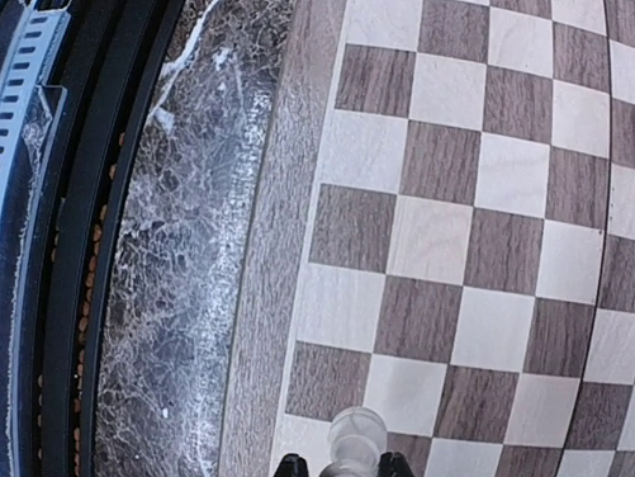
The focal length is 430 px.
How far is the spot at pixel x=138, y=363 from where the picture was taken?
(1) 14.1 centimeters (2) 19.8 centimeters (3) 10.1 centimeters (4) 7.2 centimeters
(2)
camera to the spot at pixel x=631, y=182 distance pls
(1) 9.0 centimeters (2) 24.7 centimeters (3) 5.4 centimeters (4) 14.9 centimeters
(4)
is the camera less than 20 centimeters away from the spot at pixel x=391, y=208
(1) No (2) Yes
(2)
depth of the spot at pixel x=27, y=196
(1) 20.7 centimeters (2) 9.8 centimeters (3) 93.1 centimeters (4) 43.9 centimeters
(1)
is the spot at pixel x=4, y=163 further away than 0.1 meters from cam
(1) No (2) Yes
(2)
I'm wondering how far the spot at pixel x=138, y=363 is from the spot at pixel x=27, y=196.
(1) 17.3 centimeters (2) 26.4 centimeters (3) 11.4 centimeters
(3)
